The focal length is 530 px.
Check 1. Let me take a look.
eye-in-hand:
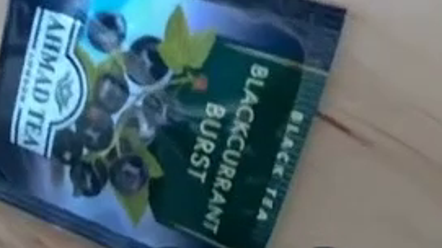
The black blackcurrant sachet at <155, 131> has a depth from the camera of 5 in.
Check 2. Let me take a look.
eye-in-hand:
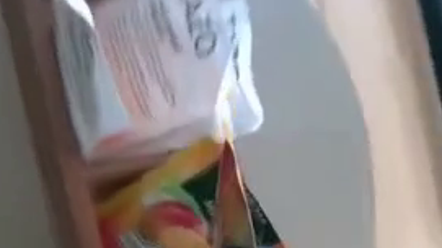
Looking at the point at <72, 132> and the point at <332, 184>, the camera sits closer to the point at <72, 132>.
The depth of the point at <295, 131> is 13 in.
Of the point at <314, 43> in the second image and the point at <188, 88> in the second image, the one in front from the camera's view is the point at <188, 88> in the second image.
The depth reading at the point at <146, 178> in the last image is 9 in.
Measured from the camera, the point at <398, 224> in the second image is 13 in away.
